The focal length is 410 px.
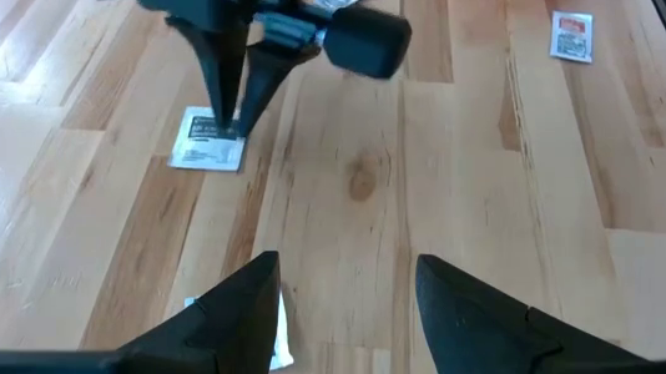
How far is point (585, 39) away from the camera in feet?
1.175

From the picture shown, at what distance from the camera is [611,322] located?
0.753 ft

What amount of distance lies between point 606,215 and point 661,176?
56 millimetres

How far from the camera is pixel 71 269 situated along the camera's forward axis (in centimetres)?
24.4

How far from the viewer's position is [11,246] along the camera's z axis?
9.93 inches

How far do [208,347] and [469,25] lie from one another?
38.1cm

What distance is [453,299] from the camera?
84mm

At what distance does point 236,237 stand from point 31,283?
12.8 centimetres

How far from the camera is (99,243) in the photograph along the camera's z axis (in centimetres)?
25.4

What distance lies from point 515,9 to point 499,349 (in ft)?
1.287

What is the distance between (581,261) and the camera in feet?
0.818

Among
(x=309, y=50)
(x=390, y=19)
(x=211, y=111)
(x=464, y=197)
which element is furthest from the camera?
(x=211, y=111)

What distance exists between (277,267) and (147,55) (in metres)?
0.322

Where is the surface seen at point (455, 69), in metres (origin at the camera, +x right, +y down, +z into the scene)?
(0.101, -0.097, 0.340)

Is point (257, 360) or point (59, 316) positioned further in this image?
point (59, 316)

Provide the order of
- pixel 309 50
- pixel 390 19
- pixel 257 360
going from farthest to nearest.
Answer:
pixel 309 50 > pixel 390 19 > pixel 257 360

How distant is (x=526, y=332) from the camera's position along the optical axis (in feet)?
0.215

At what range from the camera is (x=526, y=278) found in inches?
9.58

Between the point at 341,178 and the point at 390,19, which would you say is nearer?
the point at 390,19

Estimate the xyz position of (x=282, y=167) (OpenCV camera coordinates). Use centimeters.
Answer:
(-3.6, -1.3, 28.6)

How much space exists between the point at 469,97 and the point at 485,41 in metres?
0.070

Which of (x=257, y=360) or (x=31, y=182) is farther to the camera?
(x=31, y=182)

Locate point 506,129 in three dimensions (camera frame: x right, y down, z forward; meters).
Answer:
(0.129, -0.043, 0.306)
